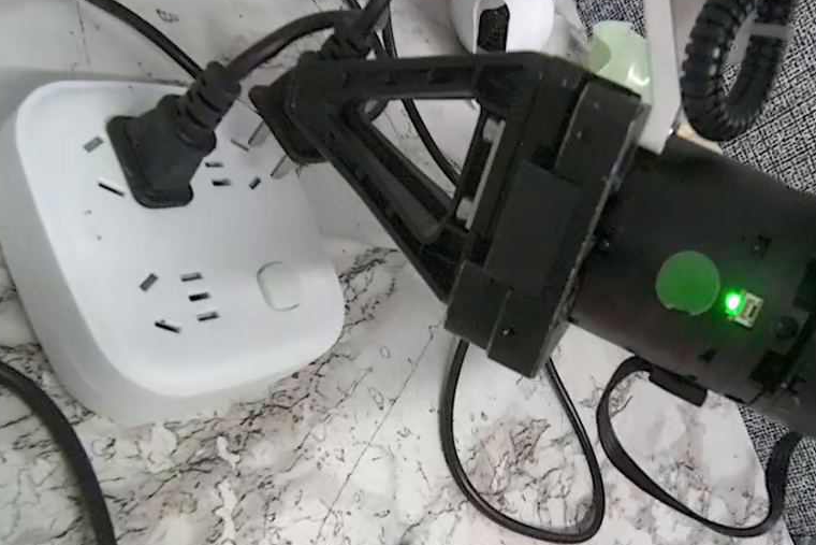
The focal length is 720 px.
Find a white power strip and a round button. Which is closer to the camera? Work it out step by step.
White power strip: at (178, 303), depth ≈ 21.5 cm
Round button: at (686, 281), depth ≈ 16.8 cm
Depths: 16.8 < 21.5
Answer: round button
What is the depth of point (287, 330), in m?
0.243
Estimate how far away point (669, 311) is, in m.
0.172
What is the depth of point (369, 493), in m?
0.284
